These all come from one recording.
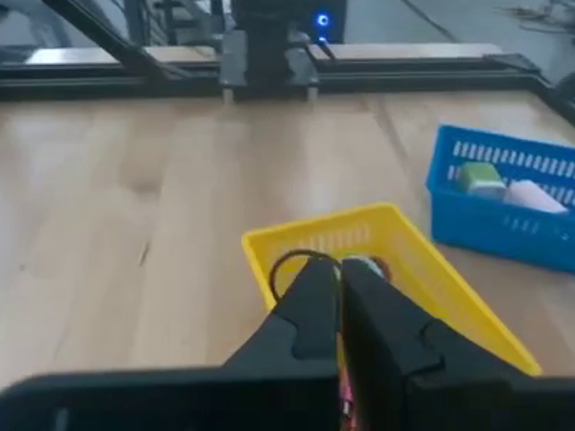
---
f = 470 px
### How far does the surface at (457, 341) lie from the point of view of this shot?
6.8 cm.

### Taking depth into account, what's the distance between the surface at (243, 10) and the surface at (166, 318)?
39.0 cm.

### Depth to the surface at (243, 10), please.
55.1 cm.

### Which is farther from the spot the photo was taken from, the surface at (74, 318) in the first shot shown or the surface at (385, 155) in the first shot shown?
The surface at (385, 155) in the first shot shown.

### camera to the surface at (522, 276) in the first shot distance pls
35.1 cm.

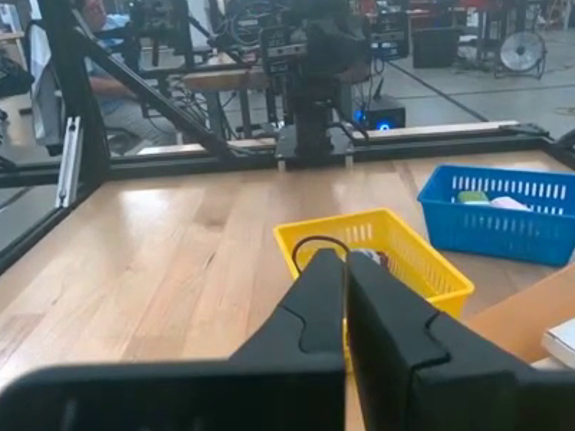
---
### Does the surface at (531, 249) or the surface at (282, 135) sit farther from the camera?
The surface at (282, 135).

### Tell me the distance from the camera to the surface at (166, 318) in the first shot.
31.8 cm.

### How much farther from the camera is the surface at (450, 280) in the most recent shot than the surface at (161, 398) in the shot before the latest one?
30.3 cm.

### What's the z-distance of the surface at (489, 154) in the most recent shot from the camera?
72.8 cm.

